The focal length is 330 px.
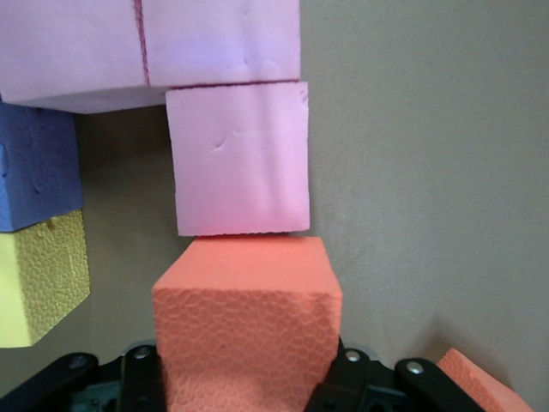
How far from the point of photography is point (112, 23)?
0.428 feet

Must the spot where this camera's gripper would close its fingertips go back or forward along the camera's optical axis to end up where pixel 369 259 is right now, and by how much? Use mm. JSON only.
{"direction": "forward", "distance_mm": 49}

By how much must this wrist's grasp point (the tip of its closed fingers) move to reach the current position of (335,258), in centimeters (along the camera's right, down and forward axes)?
(4.8, -3.1, 4.9)

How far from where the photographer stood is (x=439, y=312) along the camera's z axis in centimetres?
22.0

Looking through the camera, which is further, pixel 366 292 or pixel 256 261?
pixel 366 292

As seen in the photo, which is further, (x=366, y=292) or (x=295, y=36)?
(x=366, y=292)

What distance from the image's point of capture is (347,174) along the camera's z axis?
20.2 cm

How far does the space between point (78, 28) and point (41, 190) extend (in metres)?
0.083

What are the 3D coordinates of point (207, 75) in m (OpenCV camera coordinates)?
(-0.028, -0.054, 0.133)

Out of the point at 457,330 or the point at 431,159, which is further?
the point at 457,330

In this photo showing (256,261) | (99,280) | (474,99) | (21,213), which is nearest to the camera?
(256,261)

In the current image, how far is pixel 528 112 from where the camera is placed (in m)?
0.194

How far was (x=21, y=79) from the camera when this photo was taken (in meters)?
0.135

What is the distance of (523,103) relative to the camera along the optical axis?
19.3 cm

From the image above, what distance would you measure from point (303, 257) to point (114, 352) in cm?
17.2

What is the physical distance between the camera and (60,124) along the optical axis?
183mm

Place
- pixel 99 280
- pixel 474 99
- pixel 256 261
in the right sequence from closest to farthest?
pixel 256 261 → pixel 474 99 → pixel 99 280

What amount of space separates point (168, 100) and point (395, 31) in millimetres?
133

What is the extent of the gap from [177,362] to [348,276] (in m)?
0.132

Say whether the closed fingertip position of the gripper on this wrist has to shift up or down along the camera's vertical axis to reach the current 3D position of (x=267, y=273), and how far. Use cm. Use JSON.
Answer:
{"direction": "up", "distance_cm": 4.0}

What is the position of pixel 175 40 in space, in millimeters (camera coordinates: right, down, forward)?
(-40, -67, 131)

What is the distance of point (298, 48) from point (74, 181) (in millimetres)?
152

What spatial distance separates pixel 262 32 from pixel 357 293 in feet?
0.534

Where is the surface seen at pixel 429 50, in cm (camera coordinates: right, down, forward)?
(8.6, -9.1, 18.7)

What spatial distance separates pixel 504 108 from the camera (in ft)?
0.635

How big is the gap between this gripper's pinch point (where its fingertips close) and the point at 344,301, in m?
0.077

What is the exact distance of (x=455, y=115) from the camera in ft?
0.638
